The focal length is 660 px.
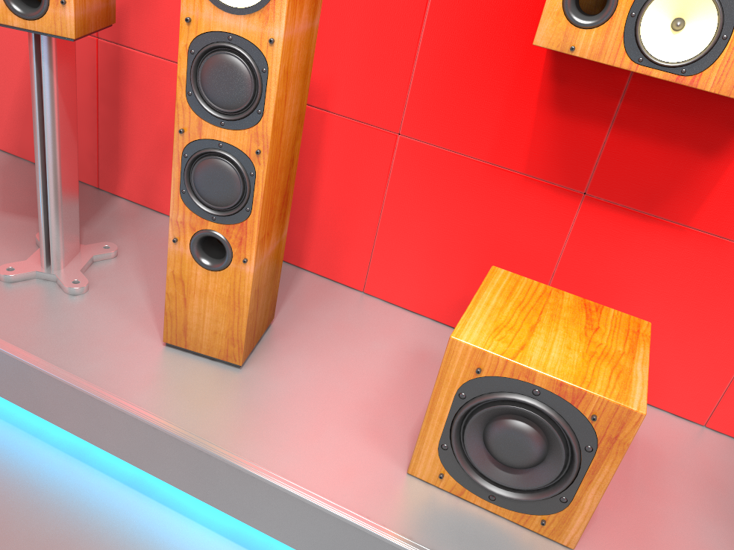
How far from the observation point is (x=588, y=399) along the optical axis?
116 cm

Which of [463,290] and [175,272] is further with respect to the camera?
[463,290]

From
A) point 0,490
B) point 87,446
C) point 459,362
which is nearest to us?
point 459,362

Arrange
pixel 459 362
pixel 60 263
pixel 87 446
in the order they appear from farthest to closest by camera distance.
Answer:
pixel 60 263
pixel 87 446
pixel 459 362

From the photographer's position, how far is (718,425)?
5.68 feet

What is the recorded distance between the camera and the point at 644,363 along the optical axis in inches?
50.0

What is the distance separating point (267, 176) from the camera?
135cm

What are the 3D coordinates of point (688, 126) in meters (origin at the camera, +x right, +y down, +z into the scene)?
(0.72, -0.33, 1.49)

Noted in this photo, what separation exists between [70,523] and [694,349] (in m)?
1.53

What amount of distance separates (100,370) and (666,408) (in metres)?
1.43

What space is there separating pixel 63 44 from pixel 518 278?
3.82ft

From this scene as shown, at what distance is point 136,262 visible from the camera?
6.23 ft

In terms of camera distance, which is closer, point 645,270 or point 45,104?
point 45,104

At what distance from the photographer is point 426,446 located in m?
1.34

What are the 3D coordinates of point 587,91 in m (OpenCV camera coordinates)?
(0.51, -0.43, 1.54)

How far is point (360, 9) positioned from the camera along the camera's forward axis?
167 cm

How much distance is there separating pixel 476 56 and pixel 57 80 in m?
0.98

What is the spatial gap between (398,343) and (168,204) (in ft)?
3.00

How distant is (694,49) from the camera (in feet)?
4.04

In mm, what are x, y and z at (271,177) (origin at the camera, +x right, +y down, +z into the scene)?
(-198, -203, 1380)

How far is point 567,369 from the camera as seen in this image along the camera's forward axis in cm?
120

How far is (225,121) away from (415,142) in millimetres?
606

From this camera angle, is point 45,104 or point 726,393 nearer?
point 45,104
